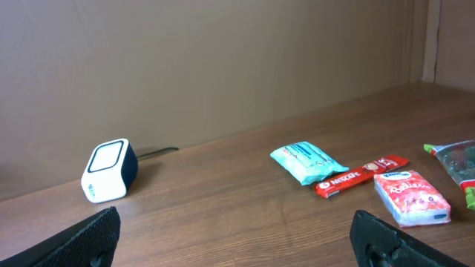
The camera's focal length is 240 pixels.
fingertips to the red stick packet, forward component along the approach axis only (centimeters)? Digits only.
23

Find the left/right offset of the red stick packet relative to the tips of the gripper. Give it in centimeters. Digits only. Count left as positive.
-17

